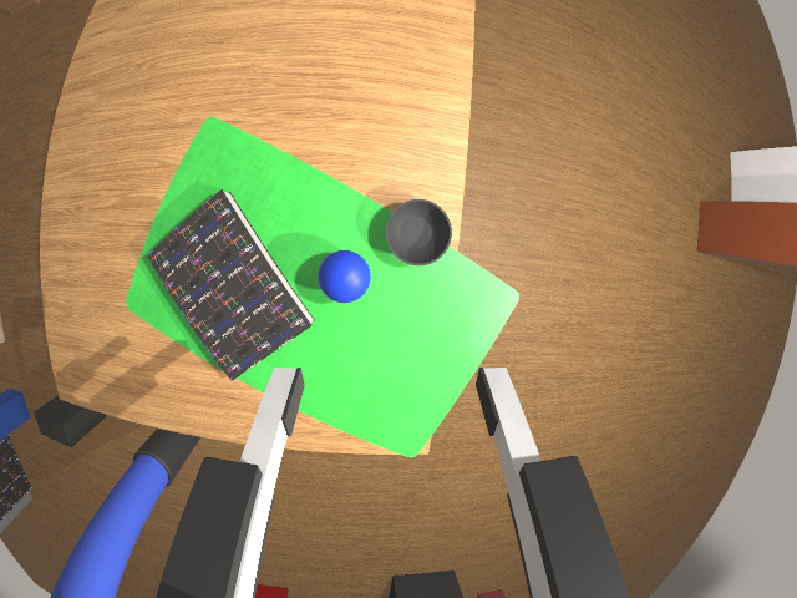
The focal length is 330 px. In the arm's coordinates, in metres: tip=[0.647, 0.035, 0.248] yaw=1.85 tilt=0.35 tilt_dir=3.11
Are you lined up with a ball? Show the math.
Ball: pixel (344, 277)
Spot straight below the gripper: (366, 287)
Gap right in the image: about -0.026 m
Gap up in the image: about 0.015 m
Image right, in the arm's axes = (cos(yaw), sin(yaw)) = (cos(1.85), sin(1.85)) = (-0.276, 0.961)
Image up, in the arm's axes = (-sin(yaw), cos(yaw)) = (-0.961, -0.276)
Move = gap right * image right + gap up * image up = -0.026 * (-0.276, 0.961) + 0.015 * (-0.961, -0.276) = (-0.007, -0.029) m
Target = tip + move = (0.647, 0.035) + (-0.007, -0.029) = (0.640, 0.006) m
Distance to move = sqrt((-0.007)^2 + (-0.029)^2) = 0.030 m
Lined up (within 0.02 m)? 0.030 >= 0.02, so no
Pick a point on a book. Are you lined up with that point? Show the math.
Book: pixel (229, 285)
Spot straight below the gripper: (366, 287)
Gap right in the image: about -0.180 m
Gap up in the image: about 0.003 m
Image right, in the arm's axes = (cos(yaw), sin(yaw)) = (cos(1.85), sin(1.85)) = (-0.276, 0.961)
Image up, in the arm's axes = (-sin(yaw), cos(yaw)) = (-0.961, -0.276)
Move = gap right * image right + gap up * image up = -0.180 * (-0.276, 0.961) + 0.003 * (-0.961, -0.276) = (0.047, -0.174) m
Target = tip + move = (0.647, 0.035) + (0.047, -0.174) = (0.694, -0.139) m
Distance to move = sqrt(0.047^2 + (-0.174)^2) = 0.180 m
Lined up (within 0.02 m)? 0.180 >= 0.02, so no
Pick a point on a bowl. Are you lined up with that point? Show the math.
Bowl: pixel (419, 232)
Spot straight below the gripper: (366, 287)
Gap right in the image: about 0.073 m
Gap up in the image: about 0.067 m
Image right, in the arm's axes = (cos(yaw), sin(yaw)) = (cos(1.85), sin(1.85)) = (-0.276, 0.961)
Image up, in the arm's axes = (-sin(yaw), cos(yaw)) = (-0.961, -0.276)
Move = gap right * image right + gap up * image up = 0.073 * (-0.276, 0.961) + 0.067 * (-0.961, -0.276) = (-0.085, 0.052) m
Target = tip + move = (0.647, 0.035) + (-0.085, 0.052) = (0.562, 0.087) m
Distance to move = sqrt((-0.085)^2 + 0.052^2) = 0.100 m
Lined up (within 0.02 m)? 0.100 >= 0.02, so no
